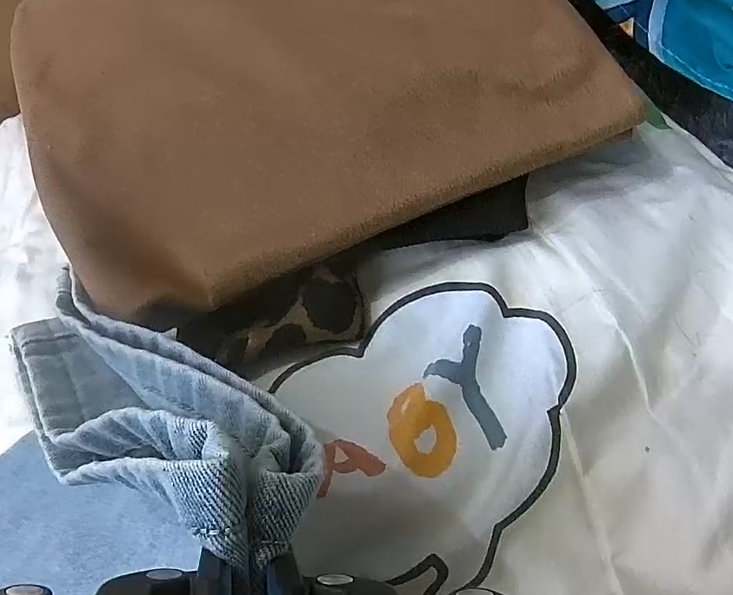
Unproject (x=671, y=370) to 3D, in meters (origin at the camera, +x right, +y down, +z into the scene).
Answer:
(0.127, 0.026, 0.243)

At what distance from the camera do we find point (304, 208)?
10.60 inches

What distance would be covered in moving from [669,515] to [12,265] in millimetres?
420

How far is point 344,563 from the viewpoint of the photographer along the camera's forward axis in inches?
9.16

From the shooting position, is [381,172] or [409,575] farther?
[381,172]

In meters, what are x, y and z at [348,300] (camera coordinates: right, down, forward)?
(-0.008, 0.001, 0.283)

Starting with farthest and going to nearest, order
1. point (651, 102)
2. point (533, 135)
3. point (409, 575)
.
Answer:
point (651, 102), point (533, 135), point (409, 575)

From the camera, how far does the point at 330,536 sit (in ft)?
0.79

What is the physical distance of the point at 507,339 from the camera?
266mm

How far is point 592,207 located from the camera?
288 mm

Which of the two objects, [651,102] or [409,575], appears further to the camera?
[651,102]

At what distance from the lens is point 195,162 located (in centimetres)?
27.6

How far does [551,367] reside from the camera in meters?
0.25

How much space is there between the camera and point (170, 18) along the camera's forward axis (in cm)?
29.6

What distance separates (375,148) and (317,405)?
112 millimetres

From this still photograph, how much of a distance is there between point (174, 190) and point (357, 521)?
0.16m

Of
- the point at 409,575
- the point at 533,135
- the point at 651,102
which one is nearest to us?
the point at 409,575

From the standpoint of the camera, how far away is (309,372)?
0.934 ft

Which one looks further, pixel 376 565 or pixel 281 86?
pixel 281 86

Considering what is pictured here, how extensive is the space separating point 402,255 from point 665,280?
12.2 centimetres

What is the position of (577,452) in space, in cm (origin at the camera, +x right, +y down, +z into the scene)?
(8.3, 5.6, 23.3)

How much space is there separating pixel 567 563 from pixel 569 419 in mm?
55

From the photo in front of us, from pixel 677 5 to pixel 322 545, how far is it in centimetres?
32.7
